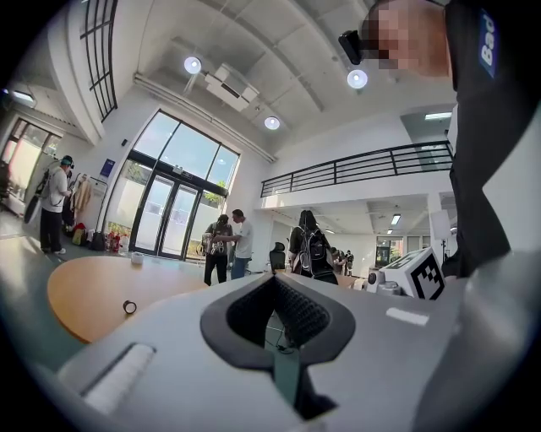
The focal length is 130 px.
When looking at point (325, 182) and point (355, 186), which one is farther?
point (325, 182)

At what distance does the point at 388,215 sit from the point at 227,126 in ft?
18.86

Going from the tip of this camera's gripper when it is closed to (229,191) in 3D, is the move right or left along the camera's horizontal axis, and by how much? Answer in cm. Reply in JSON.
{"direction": "left", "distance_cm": 148.7}

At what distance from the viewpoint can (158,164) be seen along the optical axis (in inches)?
107.68

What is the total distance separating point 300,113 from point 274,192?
3092 mm

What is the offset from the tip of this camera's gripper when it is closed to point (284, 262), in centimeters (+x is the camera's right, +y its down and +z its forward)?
(22.0, 90.2, 224.8)

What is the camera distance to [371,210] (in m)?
2.96

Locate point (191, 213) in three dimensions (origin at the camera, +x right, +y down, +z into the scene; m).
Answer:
(-2.463, 0.014, 3.501)

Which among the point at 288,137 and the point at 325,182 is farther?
the point at 288,137

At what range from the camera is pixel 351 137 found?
115.21 inches

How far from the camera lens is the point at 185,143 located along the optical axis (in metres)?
3.30

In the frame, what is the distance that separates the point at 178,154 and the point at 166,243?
265.8 centimetres

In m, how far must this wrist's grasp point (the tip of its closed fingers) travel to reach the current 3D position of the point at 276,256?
2.31

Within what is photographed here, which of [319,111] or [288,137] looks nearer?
[319,111]

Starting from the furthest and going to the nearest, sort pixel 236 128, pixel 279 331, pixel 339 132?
pixel 236 128 > pixel 339 132 > pixel 279 331

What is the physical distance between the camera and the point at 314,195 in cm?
330.7

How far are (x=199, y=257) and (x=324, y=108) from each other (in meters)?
6.62

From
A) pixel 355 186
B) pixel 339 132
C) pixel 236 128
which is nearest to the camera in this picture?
pixel 355 186

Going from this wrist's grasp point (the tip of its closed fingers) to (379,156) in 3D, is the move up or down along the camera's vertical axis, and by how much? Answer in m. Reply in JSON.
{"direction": "up", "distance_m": 1.390}

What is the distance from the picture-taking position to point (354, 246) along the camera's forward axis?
568.4cm

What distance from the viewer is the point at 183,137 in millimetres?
3232

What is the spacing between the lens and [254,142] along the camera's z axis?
4.65 m

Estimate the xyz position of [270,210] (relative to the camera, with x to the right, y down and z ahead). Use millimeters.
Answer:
(-102, -119, 5145)

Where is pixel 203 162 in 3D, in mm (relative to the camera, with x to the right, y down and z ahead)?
(-2282, -1687, 3744)

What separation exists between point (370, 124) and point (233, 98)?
3961 mm

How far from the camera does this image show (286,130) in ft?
15.21

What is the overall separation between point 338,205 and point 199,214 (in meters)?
4.05
